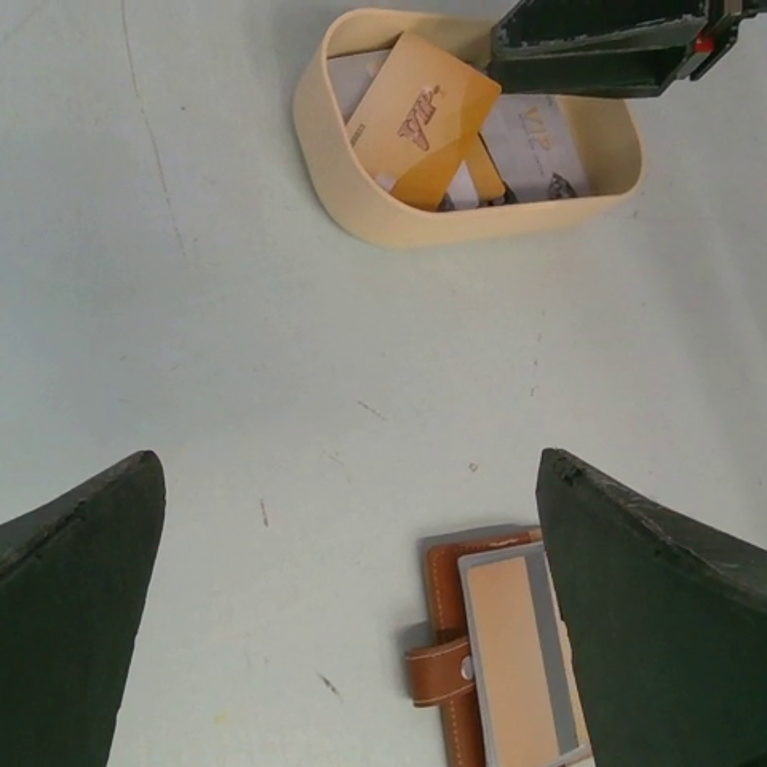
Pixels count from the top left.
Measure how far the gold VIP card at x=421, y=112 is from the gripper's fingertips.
About 22.4 cm.

